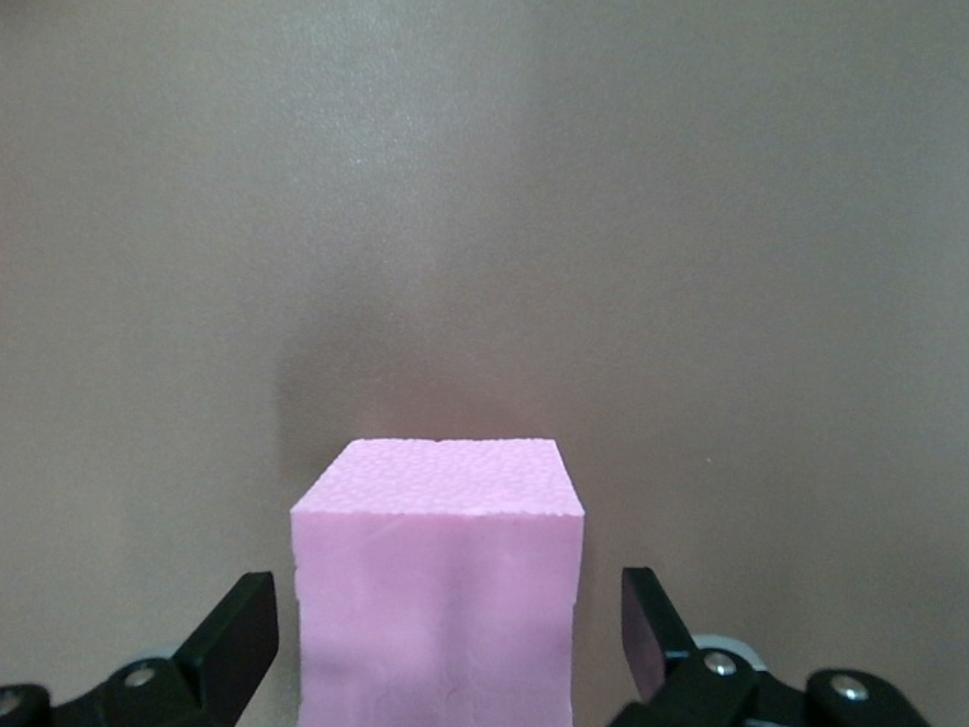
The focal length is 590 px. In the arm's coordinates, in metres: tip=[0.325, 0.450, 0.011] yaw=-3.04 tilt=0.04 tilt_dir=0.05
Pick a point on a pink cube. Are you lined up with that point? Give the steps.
Pink cube: at (439, 591)
Where the gripper would land: (449, 579)
Gap right in the picture: about 0.002 m
Gap up in the picture: about 0.018 m (measured parallel to the ground, though from here the point appears below the landing spot)
Picture right, in the arm's axes = (cos(yaw), sin(yaw)) = (cos(-3.04), sin(-3.04)) = (-0.995, -0.101)
Picture up, in the arm's axes = (-sin(yaw), cos(yaw)) = (0.101, -0.995)
Move = gap right * picture right + gap up * picture up = 0.002 * (-0.995, -0.101) + 0.018 * (0.101, -0.995) = (0.000, -0.018) m
Target = tip + move = (0.325, 0.450) + (0.000, -0.018) = (0.325, 0.432) m
Length of the move = sqrt(0.000^2 + (-0.018)^2) = 0.018 m
Lined up (within 0.02 m)? 0.018 < 0.02, so yes
